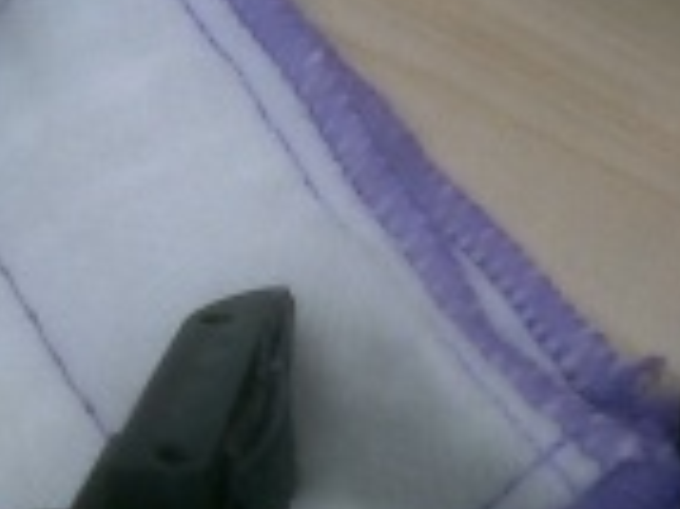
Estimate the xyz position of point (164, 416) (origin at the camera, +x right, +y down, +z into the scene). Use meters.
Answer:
(-0.013, 0.012, 0.074)

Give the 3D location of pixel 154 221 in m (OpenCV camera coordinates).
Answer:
(-0.019, -0.003, 0.110)

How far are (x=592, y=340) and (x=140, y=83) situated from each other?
0.205ft

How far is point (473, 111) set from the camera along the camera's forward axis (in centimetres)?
12.7

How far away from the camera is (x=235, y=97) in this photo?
0.127m

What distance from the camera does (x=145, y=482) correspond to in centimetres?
6.7

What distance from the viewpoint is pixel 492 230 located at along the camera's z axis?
0.120 m

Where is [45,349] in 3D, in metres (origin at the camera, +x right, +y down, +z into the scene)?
(-0.029, 0.010, 0.104)

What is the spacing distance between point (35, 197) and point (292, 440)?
0.170 feet

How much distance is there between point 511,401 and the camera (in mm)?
93

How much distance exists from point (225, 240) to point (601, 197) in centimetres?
4.6

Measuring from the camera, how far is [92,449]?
0.098 m

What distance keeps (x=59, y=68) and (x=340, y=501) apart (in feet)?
0.226

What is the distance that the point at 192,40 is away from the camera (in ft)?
0.426

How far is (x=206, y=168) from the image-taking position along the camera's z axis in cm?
11.4

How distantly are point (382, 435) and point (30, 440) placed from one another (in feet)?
0.111

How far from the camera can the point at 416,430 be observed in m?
0.093
